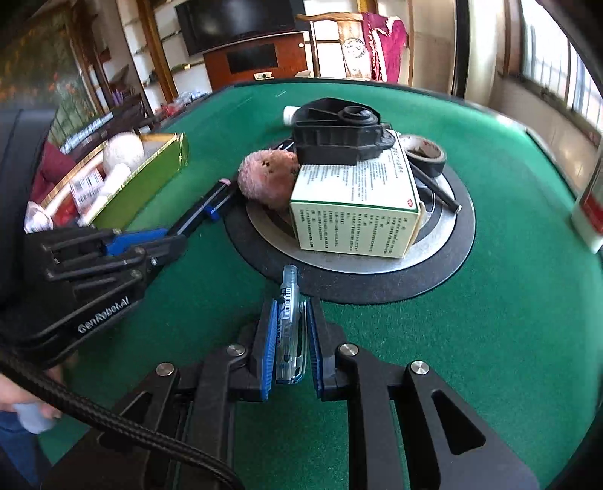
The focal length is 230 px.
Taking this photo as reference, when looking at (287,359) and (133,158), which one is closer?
(287,359)

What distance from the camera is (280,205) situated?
16.8cm

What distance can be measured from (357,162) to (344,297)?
3.13 inches

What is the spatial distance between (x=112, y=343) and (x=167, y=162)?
0.198m

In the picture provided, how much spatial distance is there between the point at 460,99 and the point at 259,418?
637mm

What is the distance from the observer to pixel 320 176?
126 millimetres

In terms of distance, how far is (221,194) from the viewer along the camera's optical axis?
18.5cm

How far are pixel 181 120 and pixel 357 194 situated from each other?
45.6 centimetres

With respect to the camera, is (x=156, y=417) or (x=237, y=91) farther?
(x=237, y=91)

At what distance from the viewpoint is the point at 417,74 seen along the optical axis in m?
1.225

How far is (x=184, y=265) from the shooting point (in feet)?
0.517

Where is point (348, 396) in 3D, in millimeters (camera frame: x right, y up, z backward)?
(20, -49, -64)

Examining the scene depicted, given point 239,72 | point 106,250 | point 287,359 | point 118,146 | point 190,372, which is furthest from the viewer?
point 239,72

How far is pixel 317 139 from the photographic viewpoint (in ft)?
0.395

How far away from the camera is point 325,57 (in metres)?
0.747

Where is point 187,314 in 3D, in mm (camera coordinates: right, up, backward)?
(-64, -42, -133)

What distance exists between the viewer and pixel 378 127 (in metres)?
0.114
